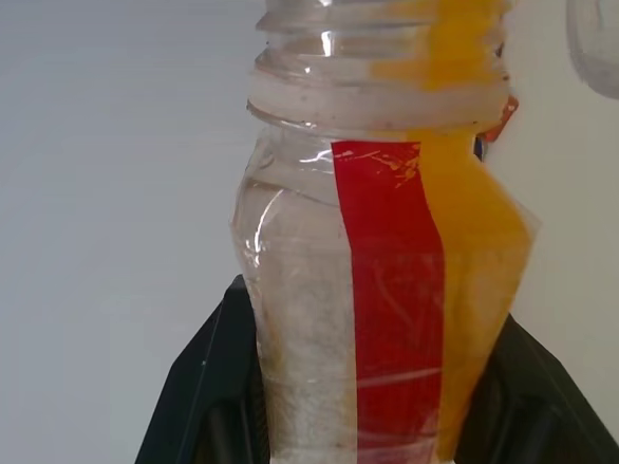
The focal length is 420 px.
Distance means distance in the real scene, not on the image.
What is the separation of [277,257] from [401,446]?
35mm

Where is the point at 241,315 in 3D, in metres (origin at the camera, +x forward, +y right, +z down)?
(0.070, -0.011, 0.014)

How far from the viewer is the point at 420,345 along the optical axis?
0.061 metres

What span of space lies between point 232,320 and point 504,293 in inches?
1.69

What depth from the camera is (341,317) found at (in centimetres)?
6.0

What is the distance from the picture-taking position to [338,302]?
60 mm

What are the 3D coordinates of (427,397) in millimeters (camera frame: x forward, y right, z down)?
(63, 18, 25)

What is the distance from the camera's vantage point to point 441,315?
0.197 ft

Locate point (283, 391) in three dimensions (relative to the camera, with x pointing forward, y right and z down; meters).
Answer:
(0.066, -0.004, 0.025)

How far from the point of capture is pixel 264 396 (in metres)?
0.067

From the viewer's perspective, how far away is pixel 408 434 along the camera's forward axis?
0.063 m

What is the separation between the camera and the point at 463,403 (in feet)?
0.211

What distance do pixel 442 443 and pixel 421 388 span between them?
1.1 cm

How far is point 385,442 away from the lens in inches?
2.51

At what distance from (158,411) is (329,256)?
0.032 metres

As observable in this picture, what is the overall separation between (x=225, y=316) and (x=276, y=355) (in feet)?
0.038

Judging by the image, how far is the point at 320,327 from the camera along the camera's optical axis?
6.2 cm

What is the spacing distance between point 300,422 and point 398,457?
16 mm
